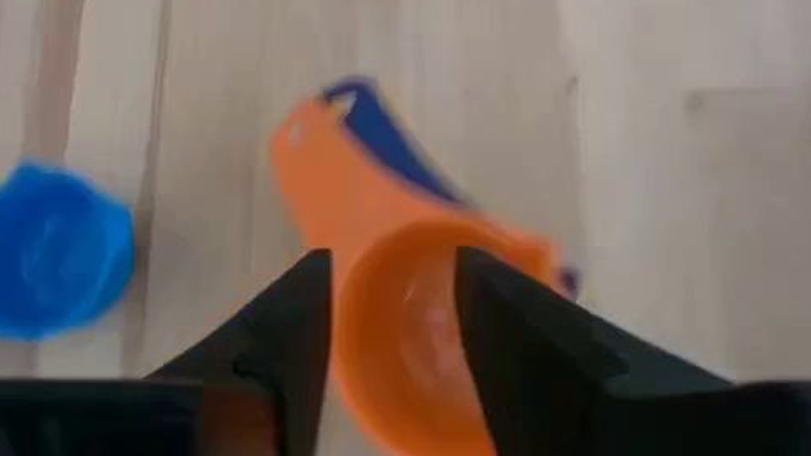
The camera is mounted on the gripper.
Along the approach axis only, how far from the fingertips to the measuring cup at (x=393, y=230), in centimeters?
Roughly 5.8 centimeters.

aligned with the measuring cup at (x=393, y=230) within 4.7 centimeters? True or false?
True.

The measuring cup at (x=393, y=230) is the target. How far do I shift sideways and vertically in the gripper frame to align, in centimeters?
Right by 0.6 centimeters, down by 2.0 centimeters.

